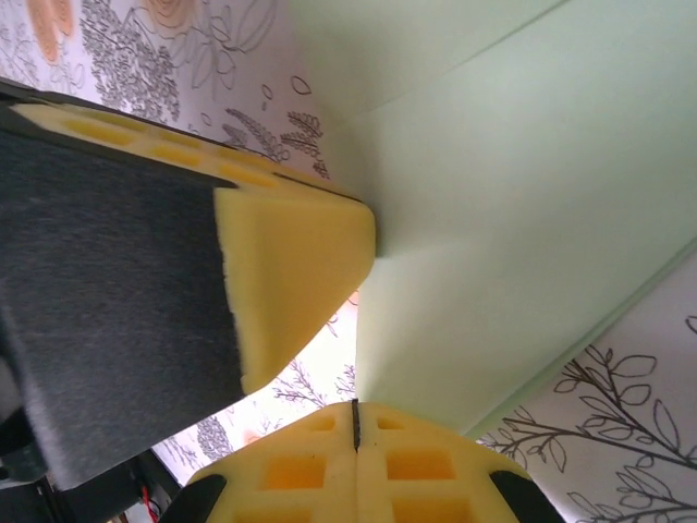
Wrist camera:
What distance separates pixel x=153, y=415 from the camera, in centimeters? 6.7 cm
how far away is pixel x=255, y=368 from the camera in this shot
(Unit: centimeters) 7.0 cm
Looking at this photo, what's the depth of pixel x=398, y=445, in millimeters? 71 mm
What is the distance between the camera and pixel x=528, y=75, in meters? 0.062 m
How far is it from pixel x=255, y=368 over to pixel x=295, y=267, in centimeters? 1.8 cm
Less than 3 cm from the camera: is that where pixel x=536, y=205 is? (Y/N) N
